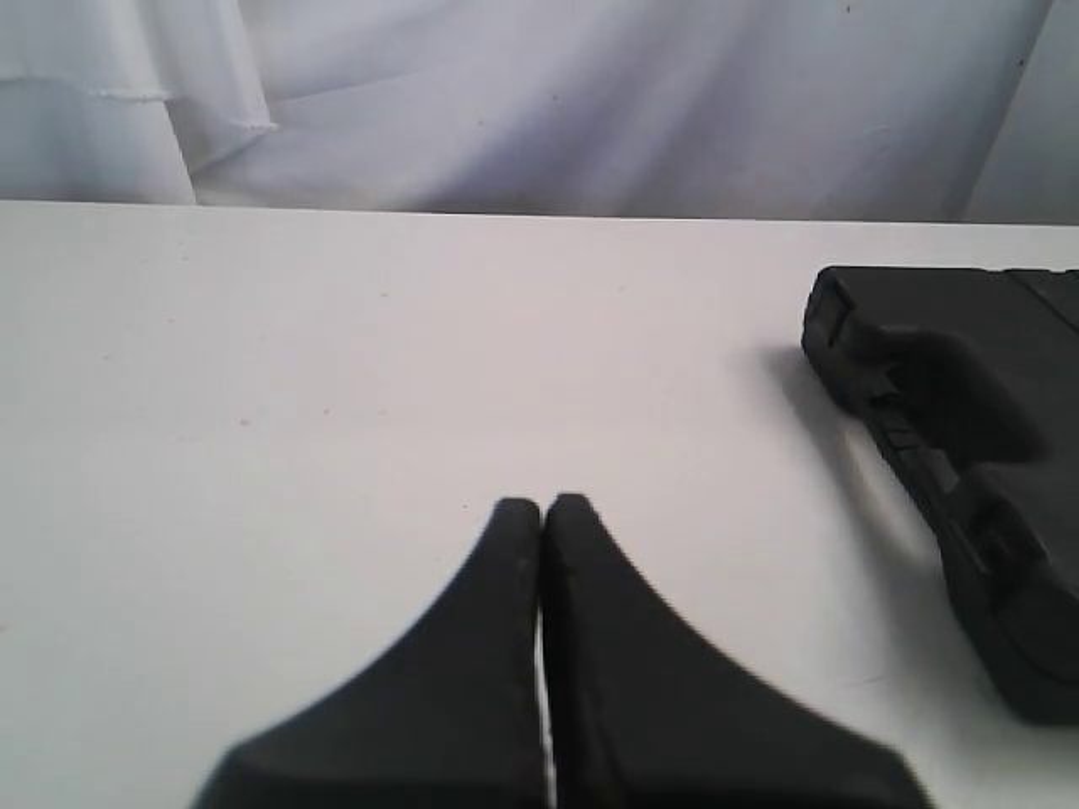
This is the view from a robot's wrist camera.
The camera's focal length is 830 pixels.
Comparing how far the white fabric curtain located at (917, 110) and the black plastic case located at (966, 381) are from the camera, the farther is the white fabric curtain.
